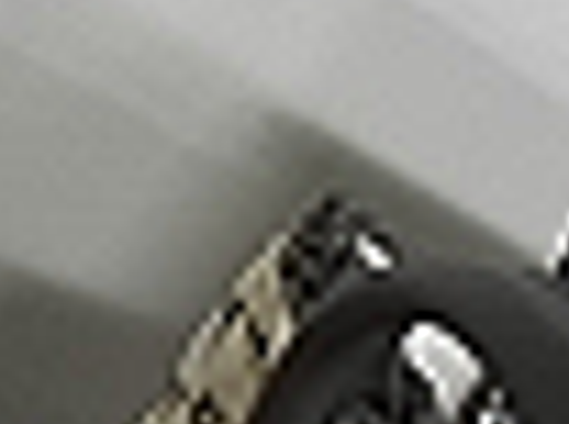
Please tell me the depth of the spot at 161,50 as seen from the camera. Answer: Maybe 37.3 cm.
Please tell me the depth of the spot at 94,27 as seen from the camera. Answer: Maybe 36.3 cm.
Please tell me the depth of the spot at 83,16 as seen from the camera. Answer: Maybe 36.0 cm.
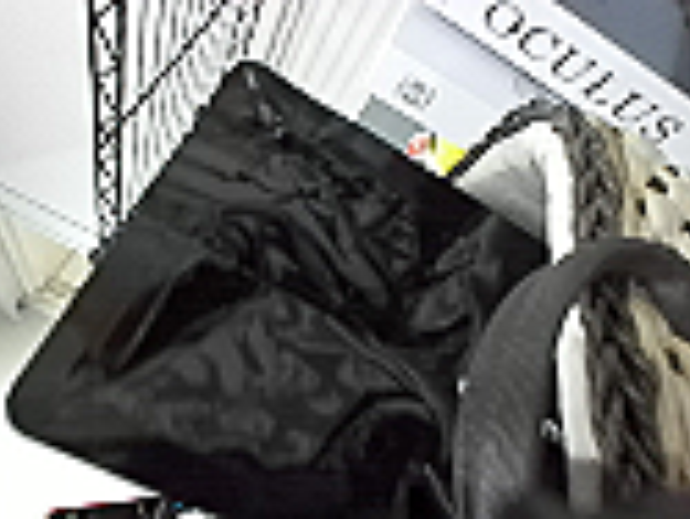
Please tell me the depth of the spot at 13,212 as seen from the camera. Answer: Maybe 155.3 cm.
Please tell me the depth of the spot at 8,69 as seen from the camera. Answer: Maybe 101.3 cm.
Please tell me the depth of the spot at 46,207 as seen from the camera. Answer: Maybe 149.1 cm.
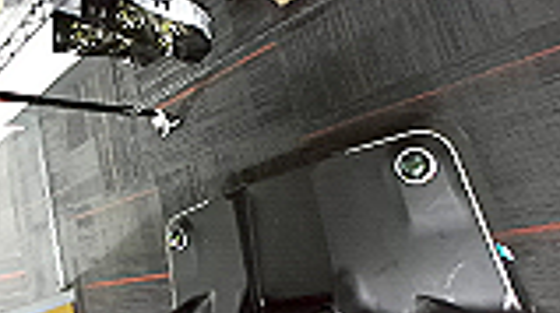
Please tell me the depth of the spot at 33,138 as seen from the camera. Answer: Maybe 161.1 cm.
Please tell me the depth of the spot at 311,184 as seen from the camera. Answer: Maybe 61.9 cm.
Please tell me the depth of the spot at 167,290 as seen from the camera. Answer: Maybe 116.9 cm.
